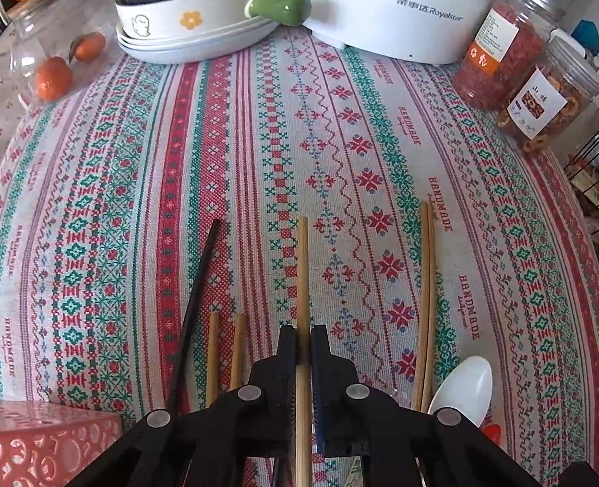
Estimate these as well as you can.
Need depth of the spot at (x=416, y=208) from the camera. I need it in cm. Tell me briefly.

Around 18.3 cm.

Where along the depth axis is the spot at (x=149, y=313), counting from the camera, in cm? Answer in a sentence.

It's 14.4 cm away.

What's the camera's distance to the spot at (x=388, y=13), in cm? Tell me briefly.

18.6 cm.

